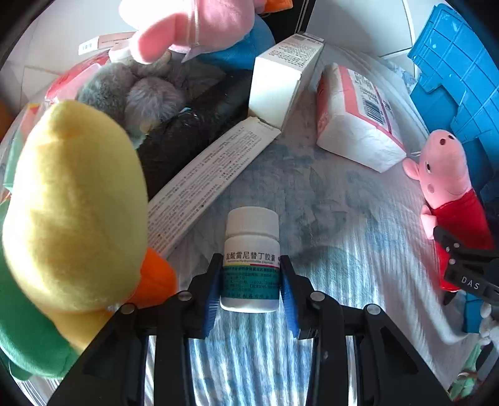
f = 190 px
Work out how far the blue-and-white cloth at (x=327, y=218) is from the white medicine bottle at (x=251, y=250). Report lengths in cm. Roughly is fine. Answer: 8 cm.
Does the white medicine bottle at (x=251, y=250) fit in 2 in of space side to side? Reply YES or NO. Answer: YES.
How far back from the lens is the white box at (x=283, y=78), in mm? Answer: 115 mm.
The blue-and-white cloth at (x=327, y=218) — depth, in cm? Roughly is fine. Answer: 15 cm.
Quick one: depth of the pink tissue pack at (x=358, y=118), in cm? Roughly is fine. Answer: 13 cm.
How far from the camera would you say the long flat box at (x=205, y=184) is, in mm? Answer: 127 mm.
